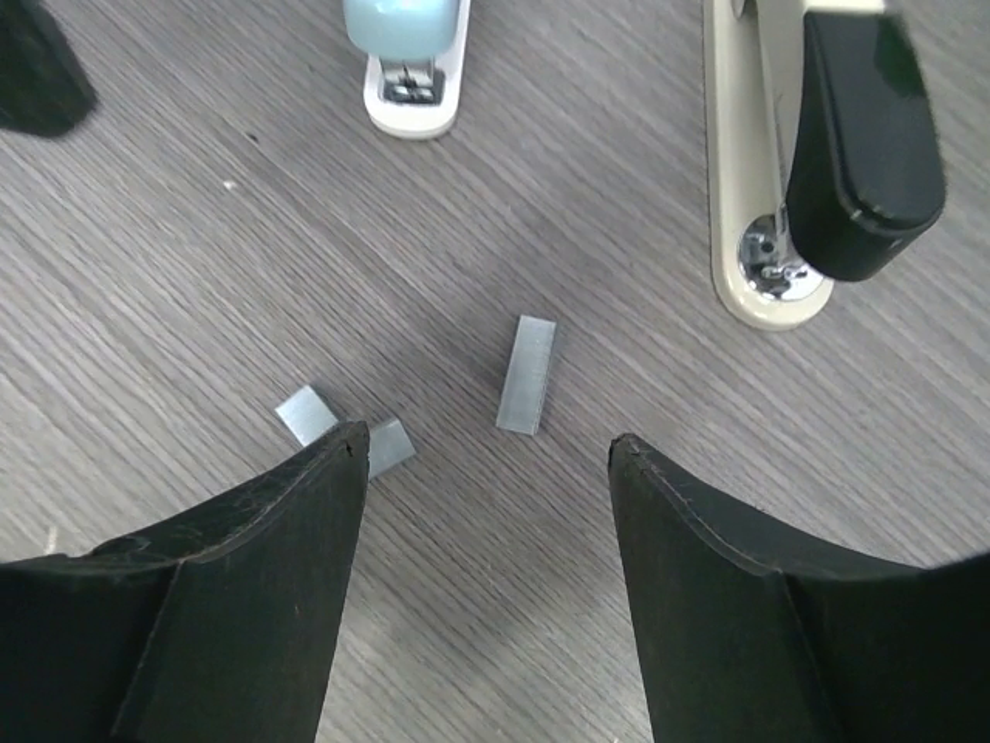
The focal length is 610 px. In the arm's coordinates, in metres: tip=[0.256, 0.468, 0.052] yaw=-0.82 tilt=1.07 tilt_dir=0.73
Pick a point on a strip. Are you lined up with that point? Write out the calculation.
Strip: pixel (523, 393)
Where the gripper would land if it went straight down: (484, 452)
Offset right in the image ≈ 0.011 m
Offset up in the image ≈ 0.017 m
Image right, in the arm's axes = (cos(yaw), sin(yaw)) = (cos(-0.82), sin(-0.82)) = (0.682, -0.731)
Image up, in the arm's axes = (-sin(yaw), cos(yaw)) = (0.731, 0.682)
Move = offset right × image right + offset up × image up = 0.011 × (0.682, -0.731) + 0.017 × (0.731, 0.682) = (0.020, 0.004) m
Goal = tip + move = (0.256, 0.468) + (0.020, 0.004) = (0.276, 0.472) m
Distance to move = √(0.020² + 0.004²) = 0.02040 m
Lined up (within 0.02 m)? 0.02040 ≥ 0.02, so no
